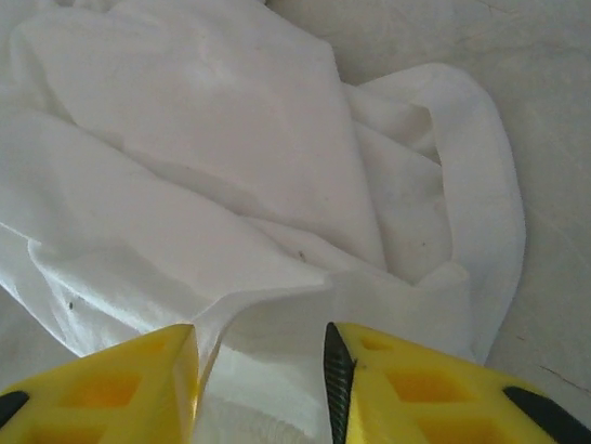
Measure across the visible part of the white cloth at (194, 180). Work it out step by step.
True size ≈ 20.5 cm
Edge pixels: (67, 347), (306, 34)
Apparent size = √((306 - 67)² + (347 - 34)²) = 394 px
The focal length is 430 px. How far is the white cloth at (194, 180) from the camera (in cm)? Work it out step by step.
Distance = focal length × true size / apparent size = 430 × 20.5 / 394 = 22.4 cm
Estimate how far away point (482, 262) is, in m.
0.155
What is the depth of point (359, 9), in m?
0.202
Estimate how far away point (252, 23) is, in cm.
19.9
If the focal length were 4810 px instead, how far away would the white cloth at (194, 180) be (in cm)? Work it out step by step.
Distance = focal length × true size / apparent size = 4810 × 20.5 / 394 = 250.3 cm
